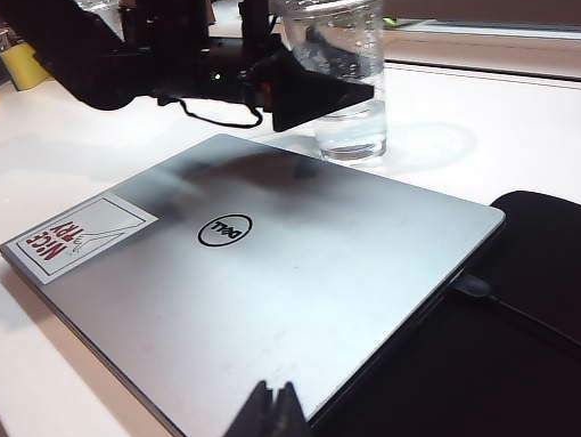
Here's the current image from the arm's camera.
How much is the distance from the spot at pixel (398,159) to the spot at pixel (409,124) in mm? 71 mm
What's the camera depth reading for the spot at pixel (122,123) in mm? 693 mm
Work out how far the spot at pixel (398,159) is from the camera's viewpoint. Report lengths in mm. 464 mm
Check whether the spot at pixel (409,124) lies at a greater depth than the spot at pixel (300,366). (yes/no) yes
